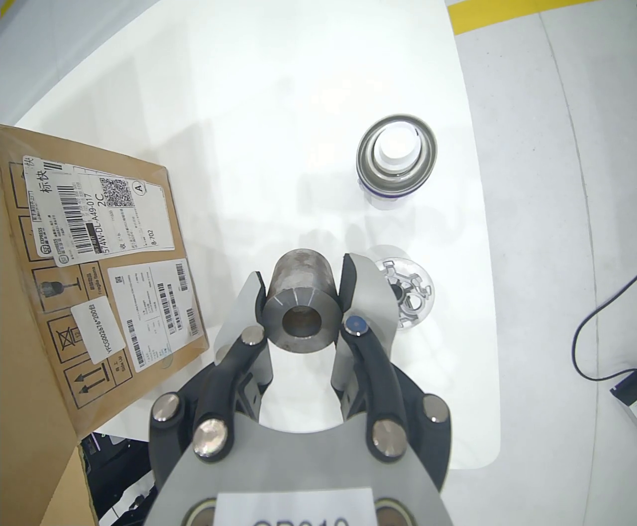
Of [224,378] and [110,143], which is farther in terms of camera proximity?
[110,143]

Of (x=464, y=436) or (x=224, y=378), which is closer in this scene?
(x=224, y=378)

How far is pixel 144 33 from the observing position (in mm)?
262

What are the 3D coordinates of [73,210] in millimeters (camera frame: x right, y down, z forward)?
(-189, -44, 181)

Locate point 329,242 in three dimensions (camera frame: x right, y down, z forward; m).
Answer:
(0.018, -0.022, 0.247)

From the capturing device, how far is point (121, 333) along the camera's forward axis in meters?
0.210

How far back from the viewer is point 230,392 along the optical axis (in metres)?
0.066

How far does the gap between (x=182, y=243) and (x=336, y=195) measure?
192mm

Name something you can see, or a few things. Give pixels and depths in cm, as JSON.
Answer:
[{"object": "box", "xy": [99, 259], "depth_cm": 19.9}]

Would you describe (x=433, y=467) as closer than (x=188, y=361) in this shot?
Yes

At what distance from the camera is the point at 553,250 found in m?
0.663

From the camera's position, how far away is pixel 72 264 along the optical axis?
0.584 ft

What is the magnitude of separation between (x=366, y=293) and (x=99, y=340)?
0.223m

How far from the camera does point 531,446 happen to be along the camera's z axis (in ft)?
2.565

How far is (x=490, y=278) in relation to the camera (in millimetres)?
213

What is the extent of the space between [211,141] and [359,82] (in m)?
0.168

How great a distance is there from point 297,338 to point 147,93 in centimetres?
35.5

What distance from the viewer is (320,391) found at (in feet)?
0.919
